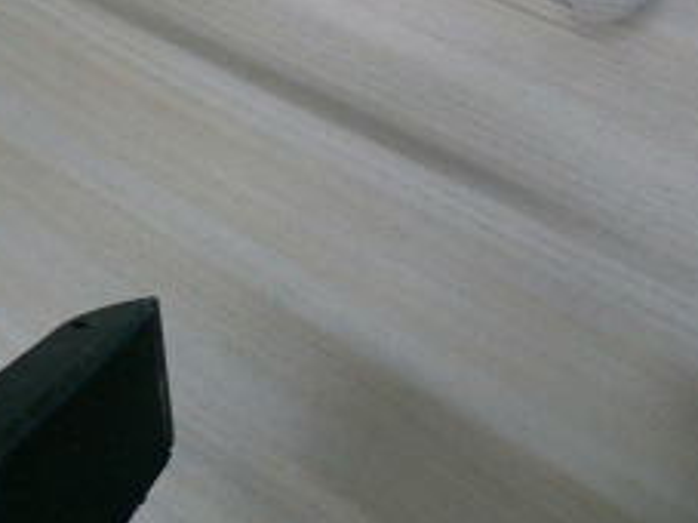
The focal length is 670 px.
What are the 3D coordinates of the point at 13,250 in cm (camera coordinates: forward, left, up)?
(14.9, 7.1, 0.2)

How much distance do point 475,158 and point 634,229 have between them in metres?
0.033

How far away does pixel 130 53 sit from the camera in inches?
6.08

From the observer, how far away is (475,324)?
4.75 inches

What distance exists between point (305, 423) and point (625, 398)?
0.188 ft

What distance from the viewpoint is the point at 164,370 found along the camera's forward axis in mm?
91

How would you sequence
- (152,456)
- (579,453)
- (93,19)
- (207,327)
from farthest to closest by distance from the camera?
(93,19) > (207,327) > (579,453) > (152,456)

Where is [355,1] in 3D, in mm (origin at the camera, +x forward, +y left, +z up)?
(144, -2, 55)

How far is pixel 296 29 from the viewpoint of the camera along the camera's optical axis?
5.73 inches

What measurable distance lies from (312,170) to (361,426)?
5.1 cm

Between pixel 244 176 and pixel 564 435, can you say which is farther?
pixel 244 176

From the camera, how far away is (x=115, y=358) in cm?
7.8

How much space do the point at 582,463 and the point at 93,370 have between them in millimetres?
80

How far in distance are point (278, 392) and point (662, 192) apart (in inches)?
3.16

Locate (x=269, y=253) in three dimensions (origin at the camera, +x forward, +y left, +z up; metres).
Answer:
(0.134, 0.015, 0.001)

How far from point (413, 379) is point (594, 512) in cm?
3.8

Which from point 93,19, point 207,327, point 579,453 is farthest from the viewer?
point 93,19

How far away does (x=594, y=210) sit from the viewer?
12.0 cm

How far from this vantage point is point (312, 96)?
14.1 cm

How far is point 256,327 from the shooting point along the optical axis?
131 mm

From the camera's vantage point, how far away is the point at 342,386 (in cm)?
12.4

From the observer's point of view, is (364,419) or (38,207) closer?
(364,419)
